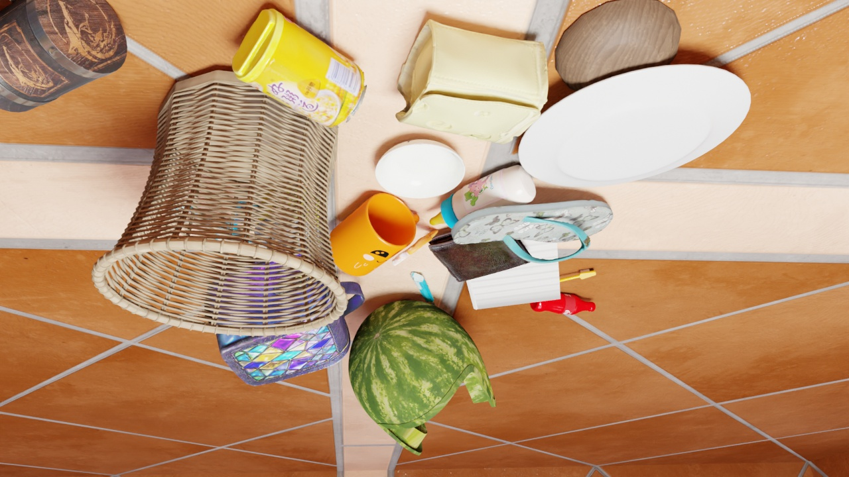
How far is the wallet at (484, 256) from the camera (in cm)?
86.4
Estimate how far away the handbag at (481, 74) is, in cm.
57.2
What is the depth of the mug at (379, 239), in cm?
80.9
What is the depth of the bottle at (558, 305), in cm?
106.5
